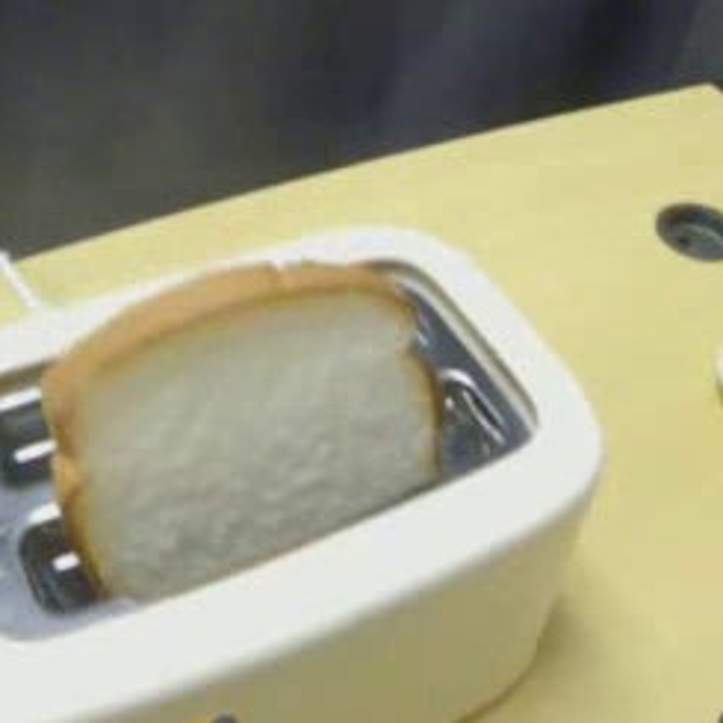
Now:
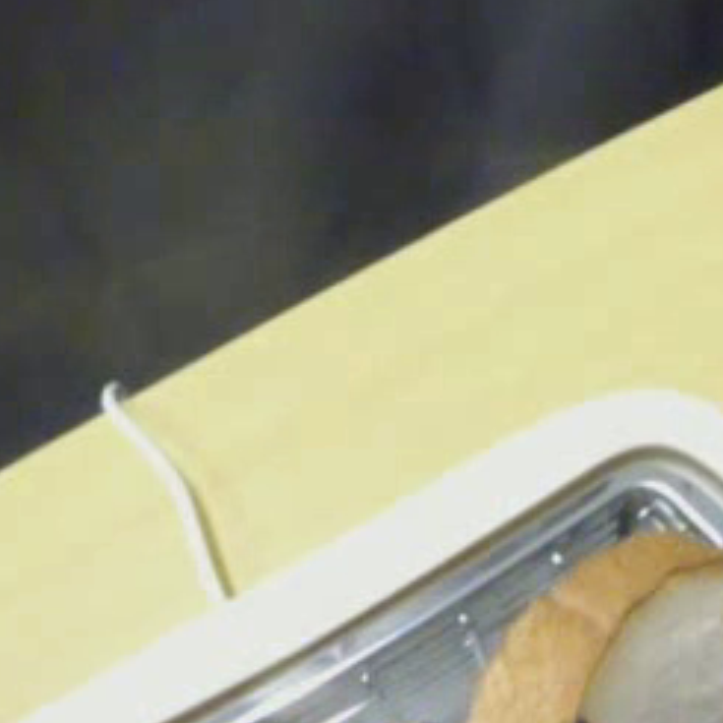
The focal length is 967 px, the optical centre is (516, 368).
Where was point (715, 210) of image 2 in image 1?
[542, 205]
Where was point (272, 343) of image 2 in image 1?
[144, 247]
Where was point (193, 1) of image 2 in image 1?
out of view
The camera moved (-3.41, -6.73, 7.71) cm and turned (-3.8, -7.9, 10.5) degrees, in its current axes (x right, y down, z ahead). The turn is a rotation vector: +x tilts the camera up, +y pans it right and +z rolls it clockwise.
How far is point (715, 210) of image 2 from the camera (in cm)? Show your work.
Match in image 1: (542, 205)
Lens distortion: too large to triangulate
Depth ≈ 49.7 cm
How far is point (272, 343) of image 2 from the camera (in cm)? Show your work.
Match in image 1: (144, 247)
Lens distortion: too large to triangulate
Depth ≈ 46.5 cm
